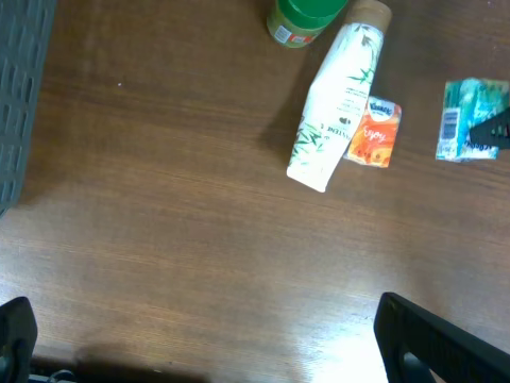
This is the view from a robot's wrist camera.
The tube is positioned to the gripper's right.
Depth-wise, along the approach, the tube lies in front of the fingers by 13.0 inches.
